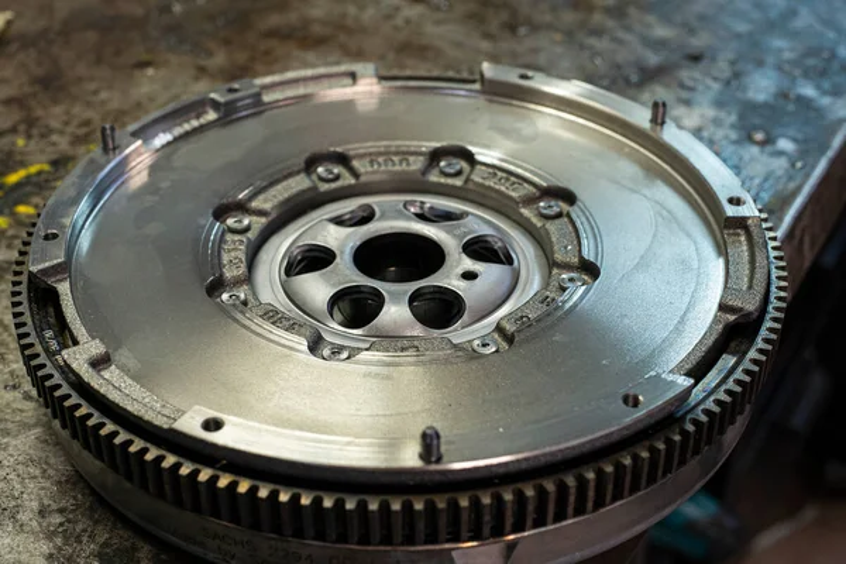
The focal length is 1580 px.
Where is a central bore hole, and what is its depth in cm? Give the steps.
Position in the image: (399, 257)
Edges: (353, 258), (446, 257)
Size in pixels = √((446 − 353)² + (258 − 257)²) = 93 px
Actual size ≈ 3.5 cm
Distance = focal length × actual size / size in pixels = 1580 × 3.5 / 93 = 59.5 cm
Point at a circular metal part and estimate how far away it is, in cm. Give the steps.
Position in the image: (399, 267)
Edges: (250, 272), (546, 267)
Size in pixels = √((546 − 250)² + (272 − 267)²) = 296 px
Actual size ≈ 10.6 cm
Distance = focal length × actual size / size in pixels = 1580 × 10.6 / 296 = 56.6 cm
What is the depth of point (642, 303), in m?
0.52
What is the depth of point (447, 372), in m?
0.49
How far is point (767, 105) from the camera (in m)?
0.69
